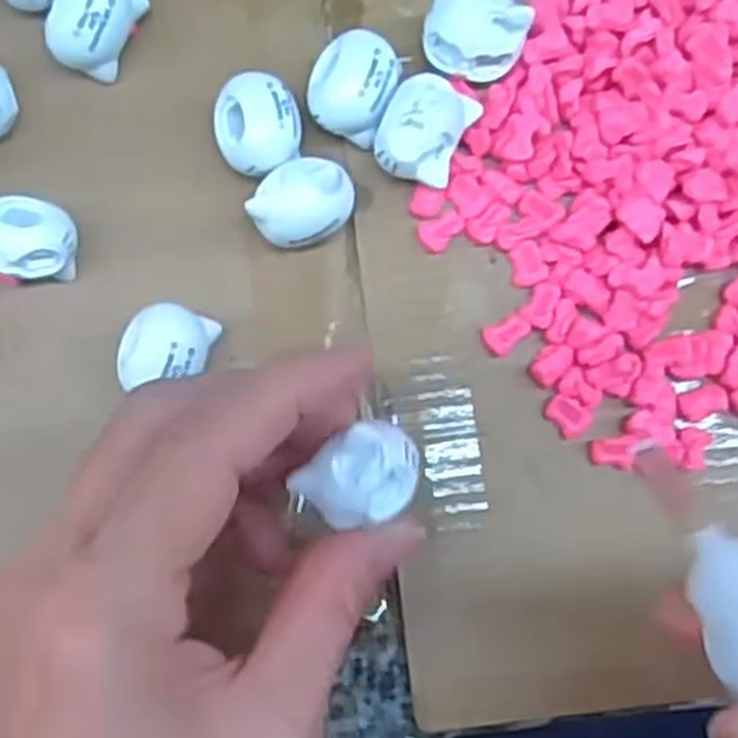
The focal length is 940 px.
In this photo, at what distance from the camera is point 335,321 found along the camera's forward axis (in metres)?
0.254

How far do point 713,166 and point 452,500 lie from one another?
4.26 inches

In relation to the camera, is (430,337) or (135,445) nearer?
(135,445)

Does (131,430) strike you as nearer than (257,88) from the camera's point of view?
Yes

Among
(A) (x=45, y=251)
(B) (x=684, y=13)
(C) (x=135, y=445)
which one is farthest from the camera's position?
(B) (x=684, y=13)

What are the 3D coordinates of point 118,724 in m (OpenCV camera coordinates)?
(-0.044, 0.063, 0.158)

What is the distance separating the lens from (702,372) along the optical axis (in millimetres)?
259

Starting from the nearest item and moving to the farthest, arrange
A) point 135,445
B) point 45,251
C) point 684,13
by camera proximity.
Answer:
point 135,445 → point 45,251 → point 684,13

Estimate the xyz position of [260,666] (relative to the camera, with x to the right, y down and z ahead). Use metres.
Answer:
(-0.022, 0.060, 0.184)

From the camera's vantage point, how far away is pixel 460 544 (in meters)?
0.249

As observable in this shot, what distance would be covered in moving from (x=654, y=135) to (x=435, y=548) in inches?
4.70

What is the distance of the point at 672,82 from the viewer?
256 millimetres

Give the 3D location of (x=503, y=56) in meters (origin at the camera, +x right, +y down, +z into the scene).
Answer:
(0.034, -0.080, 0.252)

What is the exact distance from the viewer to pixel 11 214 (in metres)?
0.234

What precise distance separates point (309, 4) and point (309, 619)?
6.69 inches

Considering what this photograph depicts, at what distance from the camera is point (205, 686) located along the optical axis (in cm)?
17.6

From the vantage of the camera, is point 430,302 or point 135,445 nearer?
point 135,445

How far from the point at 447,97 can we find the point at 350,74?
0.083ft

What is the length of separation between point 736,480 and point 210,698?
0.156 metres

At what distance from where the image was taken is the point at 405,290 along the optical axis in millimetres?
256

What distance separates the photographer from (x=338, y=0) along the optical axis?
10.49 inches

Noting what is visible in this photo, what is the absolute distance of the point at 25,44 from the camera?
0.843 ft
